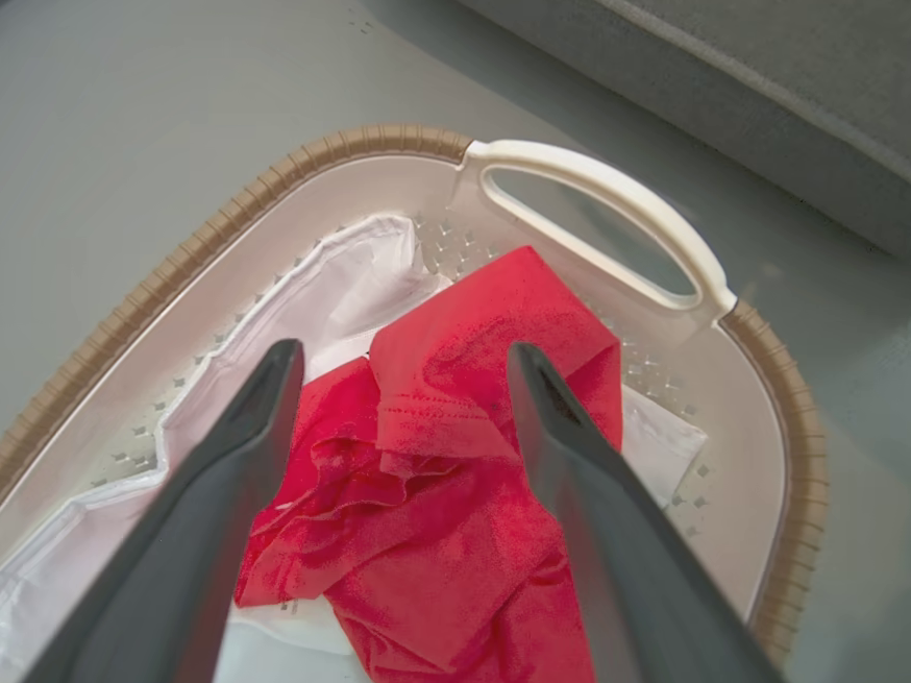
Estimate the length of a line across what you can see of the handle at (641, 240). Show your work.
Actual size: about 11.5 cm
Opposite edges: (480, 142), (736, 299)
Size in pixels = sqrt((736 - 480)^2 + (299 - 142)^2) = 300 px
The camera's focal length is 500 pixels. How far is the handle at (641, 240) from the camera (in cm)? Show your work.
Depth = focal length * actual size / size in pixels = 500 * 11.5 / 300 = 19.2 cm
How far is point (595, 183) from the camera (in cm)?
18.2
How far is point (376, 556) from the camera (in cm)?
21.5
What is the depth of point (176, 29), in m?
0.40
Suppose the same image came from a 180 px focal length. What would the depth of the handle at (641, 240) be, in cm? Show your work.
Depth = focal length * actual size / size in pixels = 180 * 11.5 / 300 = 6.9 cm
